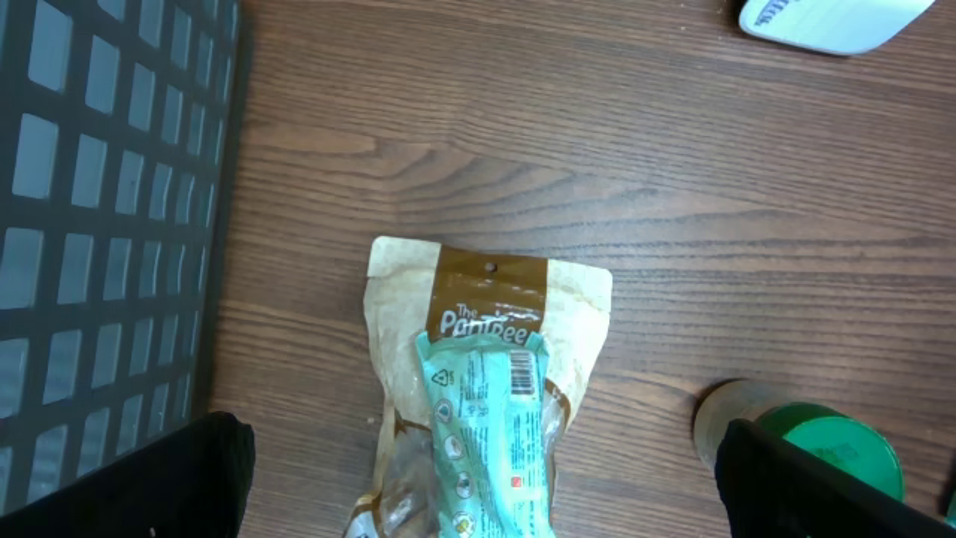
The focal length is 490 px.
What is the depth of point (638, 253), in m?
0.31
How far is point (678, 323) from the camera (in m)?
0.31
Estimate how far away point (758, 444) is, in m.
0.08
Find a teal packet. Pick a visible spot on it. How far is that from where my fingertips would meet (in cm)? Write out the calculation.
Where the fingertips would meet: pixel (474, 441), depth ~ 9.5 cm
Teal packet: pixel (483, 371), depth ~ 26.6 cm
Ahead = object depth - fingertip depth = 26.6 - 9.5 = 17.1 cm
Right of the fingertips ~ 0.3 cm
Down from the fingertips ~ 2.2 cm
Distance = sqrt(ahead**2 + right**2 + down**2) = sqrt(17.1**2 + 0.3**2 + 2.2**2) = 17.2 cm
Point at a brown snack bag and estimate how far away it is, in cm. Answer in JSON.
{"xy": [450, 292], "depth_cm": 29.2}
